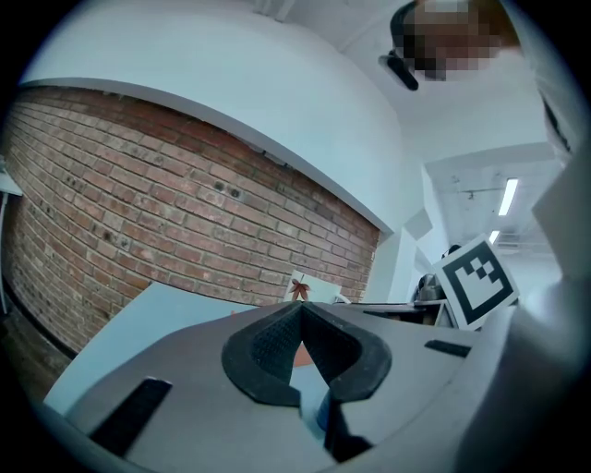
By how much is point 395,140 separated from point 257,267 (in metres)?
1.617

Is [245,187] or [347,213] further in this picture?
[347,213]

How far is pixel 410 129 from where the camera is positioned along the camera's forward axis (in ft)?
3.376

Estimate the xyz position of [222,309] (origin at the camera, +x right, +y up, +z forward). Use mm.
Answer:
(-269, -269, 433)

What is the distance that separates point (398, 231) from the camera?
2.982 ft

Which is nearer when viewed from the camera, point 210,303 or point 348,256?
point 210,303

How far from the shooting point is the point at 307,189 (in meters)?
0.706

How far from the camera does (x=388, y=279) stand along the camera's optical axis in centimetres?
86.3

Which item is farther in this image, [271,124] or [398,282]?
[398,282]

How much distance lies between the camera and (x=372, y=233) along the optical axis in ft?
3.270

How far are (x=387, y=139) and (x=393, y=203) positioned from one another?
0.602 m

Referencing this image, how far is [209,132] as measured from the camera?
46.1cm

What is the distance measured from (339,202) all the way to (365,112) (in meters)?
0.796

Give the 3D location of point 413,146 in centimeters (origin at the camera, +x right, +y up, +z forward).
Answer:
(110.2, 84.7, 95.9)

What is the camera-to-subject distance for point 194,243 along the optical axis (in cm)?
46.1

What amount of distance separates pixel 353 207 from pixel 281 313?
0.824 meters

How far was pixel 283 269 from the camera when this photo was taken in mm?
641

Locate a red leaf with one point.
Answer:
[297, 289]
